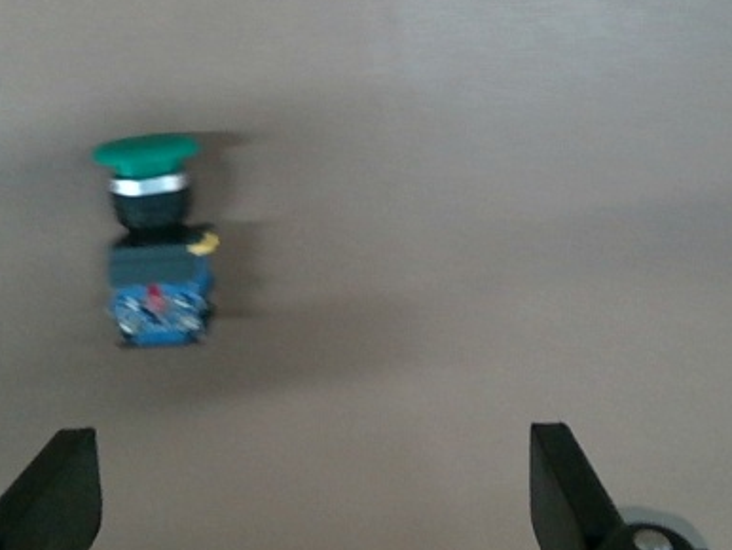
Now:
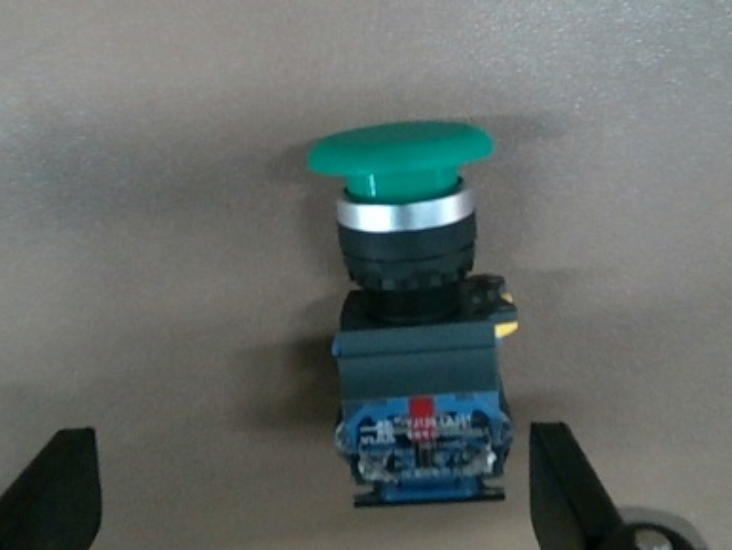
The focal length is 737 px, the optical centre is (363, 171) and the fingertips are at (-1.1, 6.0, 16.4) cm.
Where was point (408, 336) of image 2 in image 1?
[147, 251]
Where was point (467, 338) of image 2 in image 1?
[181, 252]
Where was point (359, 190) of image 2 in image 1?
[120, 172]
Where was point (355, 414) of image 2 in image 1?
[116, 295]
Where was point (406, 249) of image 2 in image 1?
[145, 204]
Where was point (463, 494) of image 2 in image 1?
[179, 340]
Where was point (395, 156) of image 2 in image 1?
[140, 153]
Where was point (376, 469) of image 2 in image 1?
[129, 325]
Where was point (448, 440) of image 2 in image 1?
[169, 310]
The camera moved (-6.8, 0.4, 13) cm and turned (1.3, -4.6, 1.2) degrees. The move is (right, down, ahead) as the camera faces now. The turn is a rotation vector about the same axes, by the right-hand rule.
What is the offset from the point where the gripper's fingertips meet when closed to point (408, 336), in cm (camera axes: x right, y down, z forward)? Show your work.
In image 1: (147, 251)
Lens distortion: small
With the camera's turn undone = (147, 251) rotated by (-1.3, 4.6, -1.2) degrees = (211, 270)
Shift in x = 211 - 408 = -197 px
Pixels from centre = 211 - 363 = -152 px
Depth = (focal length × move right - pixels from centre × move ahead) / shift = (737 × (-6.8) - (-152) × 13) / (-197) = (-5011.6 - (-1976)) / (-197) = -3035.6 / (-197) = 15.4 cm
Right of the camera = (x - centre x) × depth / focal length = (408 - 363) × 15.4 / 737 = 0.9 cm
Down from the camera = (y - centre y) × depth / focal length = (336 - 171) × 15.4 / 737 = 3.4 cm
From the fingertips = (right, down, depth) - fingertips = (0.9, 3.4, 15.4) - (-1.1, 6.0, 16.4) = (2.0, -2.6, -1.0) cm
Would closing now pinch that exact spot? no
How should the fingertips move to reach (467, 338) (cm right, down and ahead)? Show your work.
In image 1: (181, 252)
Lens distortion: small
With the camera's turn undone = (181, 252) rotated by (-1.3, 4.6, -1.2) degrees = (244, 271)
Shift in x = 244 - 467 = -223 px
Pixels from centre = 244 - 363 = -119 px
Depth = (focal length × move right - pixels from centre × move ahead) / shift = (737 × (-6.8) - (-119) × 13) / (-223) = (-5011.6 - (-1547)) / (-223) = -3464.6 / (-223) = 15.5 cm
Right of the camera = (x - centre x) × depth / focal length = (467 - 363) × 15.5 / 737 = 2.2 cm
Down from the camera = (y - centre y) × depth / focal length = (338 - 171) × 15.5 / 737 = 3.5 cm
From the fingertips = (right, down, depth) - fingertips = (2.2, 3.5, 15.5) - (-1.1, 6.0, 16.4) = (3.3, -2.5, -0.9) cm
Would closing now pinch that exact spot? no
